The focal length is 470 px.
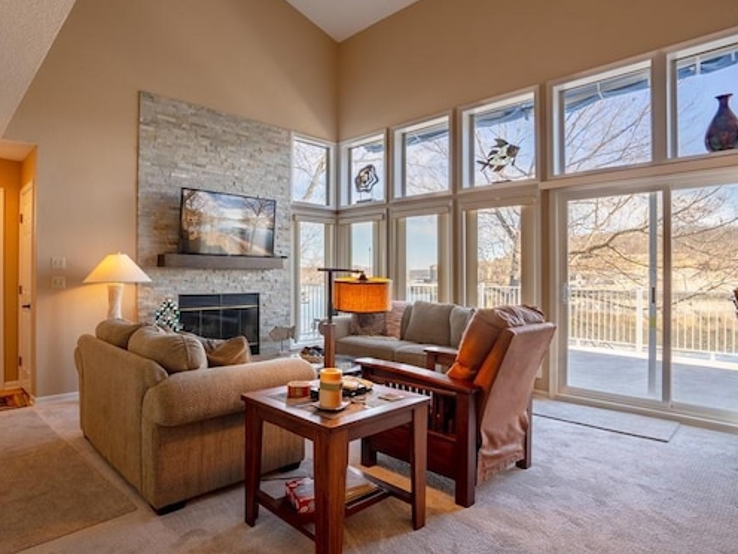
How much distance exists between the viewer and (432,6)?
5.79 meters

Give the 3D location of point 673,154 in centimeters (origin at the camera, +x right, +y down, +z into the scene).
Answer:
(255, -103, 409)

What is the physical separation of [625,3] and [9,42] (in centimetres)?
473

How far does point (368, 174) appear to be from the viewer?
21.9ft

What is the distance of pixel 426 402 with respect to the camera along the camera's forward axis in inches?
90.3

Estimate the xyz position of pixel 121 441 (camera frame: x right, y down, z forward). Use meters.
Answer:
(-1.40, 0.92, 2.61)

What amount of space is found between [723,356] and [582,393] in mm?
1149

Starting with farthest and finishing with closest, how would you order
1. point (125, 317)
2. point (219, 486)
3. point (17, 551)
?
point (125, 317), point (219, 486), point (17, 551)

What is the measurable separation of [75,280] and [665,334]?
212 inches

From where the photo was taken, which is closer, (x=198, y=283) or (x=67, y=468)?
(x=67, y=468)

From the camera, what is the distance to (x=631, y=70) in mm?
4398

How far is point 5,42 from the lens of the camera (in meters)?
2.30

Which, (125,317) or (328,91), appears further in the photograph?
(328,91)

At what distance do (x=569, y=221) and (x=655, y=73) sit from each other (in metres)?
1.41

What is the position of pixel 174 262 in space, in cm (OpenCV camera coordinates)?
(-210, -15, 501)

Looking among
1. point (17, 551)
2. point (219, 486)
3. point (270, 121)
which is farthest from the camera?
point (270, 121)

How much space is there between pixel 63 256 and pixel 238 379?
3035mm

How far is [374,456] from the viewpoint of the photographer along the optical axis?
3003 millimetres

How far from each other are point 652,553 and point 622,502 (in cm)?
48

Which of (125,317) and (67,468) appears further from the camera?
(125,317)

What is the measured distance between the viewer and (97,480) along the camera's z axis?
266cm

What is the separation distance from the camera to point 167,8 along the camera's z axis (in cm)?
512

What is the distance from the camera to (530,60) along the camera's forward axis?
16.1ft
